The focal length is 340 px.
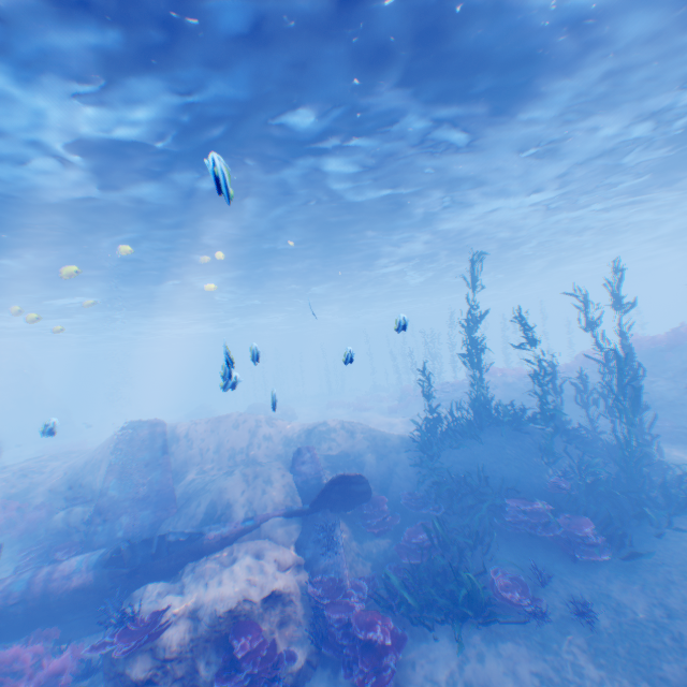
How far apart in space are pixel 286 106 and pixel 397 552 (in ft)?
42.9

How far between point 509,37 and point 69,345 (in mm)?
65785

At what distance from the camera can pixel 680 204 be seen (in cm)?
2331

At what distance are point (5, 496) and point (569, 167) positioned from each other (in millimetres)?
29804

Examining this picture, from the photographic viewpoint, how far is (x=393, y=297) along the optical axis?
160 feet

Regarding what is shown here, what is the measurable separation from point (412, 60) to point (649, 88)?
8.43 m

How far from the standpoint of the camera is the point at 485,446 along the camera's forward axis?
12031 millimetres

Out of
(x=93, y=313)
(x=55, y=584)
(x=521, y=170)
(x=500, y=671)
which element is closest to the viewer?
(x=500, y=671)

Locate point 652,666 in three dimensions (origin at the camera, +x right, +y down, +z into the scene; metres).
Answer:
(5.61, 5.86, 6.24)

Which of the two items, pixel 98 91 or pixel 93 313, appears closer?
pixel 98 91

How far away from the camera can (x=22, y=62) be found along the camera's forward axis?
746 cm

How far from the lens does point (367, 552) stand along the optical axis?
33.5ft

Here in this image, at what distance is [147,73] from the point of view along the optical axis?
8.12m

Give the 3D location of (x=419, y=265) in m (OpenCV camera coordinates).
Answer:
(6.87, -7.07, 31.19)

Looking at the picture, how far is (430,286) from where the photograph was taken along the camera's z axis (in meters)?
43.0

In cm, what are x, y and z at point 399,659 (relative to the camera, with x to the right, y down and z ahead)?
(123, 690, 750)

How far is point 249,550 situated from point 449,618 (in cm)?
531

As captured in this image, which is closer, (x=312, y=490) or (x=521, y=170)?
(x=312, y=490)

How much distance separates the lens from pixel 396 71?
901 centimetres

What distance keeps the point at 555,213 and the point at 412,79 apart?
55.6 ft

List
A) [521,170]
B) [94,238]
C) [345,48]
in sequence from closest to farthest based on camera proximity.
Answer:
[345,48]
[521,170]
[94,238]

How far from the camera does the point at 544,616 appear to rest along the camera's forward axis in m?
7.61

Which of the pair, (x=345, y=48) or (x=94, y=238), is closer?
(x=345, y=48)
